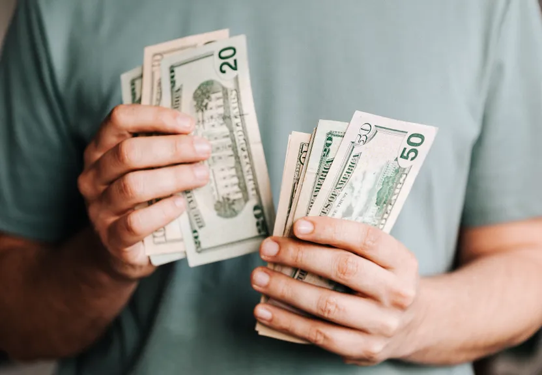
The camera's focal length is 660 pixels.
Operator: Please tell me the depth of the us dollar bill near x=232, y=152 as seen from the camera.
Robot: Roughly 0.468 m from the viewpoint.
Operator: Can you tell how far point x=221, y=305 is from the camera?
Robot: It's 0.487 m away.
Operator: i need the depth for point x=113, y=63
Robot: Depth: 0.503 m.
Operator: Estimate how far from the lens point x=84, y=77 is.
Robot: Roughly 0.507 m from the viewpoint.
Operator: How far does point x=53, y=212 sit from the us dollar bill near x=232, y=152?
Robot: That's roughly 0.192 m.
